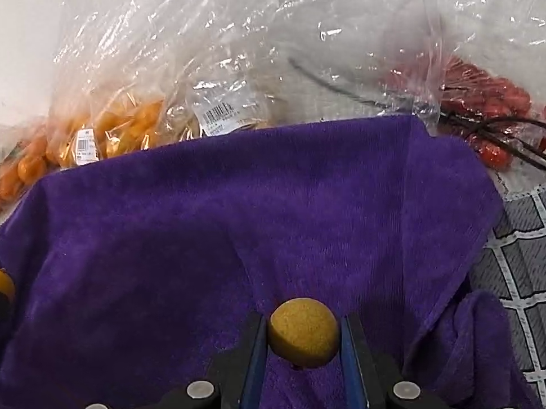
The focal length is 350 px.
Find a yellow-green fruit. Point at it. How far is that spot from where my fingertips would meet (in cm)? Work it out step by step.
Where the fingertips would meet: at (306, 333), depth ≈ 12.9 cm
Yellow-green fruit: at (304, 332), depth ≈ 11.1 cm
Ahead = object depth - fingertip depth = 11.1 - 12.9 = -1.8 cm
Right of the fingertips ≈ -0.1 cm
Down from the fingertips ≈ -0.5 cm
Straight-line distance = √(ahead² + right² + down²) = √((-1.8)² + (-0.1)² + (-0.5)²) = 1.9 cm
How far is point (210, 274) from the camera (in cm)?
19.2
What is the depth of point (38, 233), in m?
0.234
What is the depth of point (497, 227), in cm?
17.8
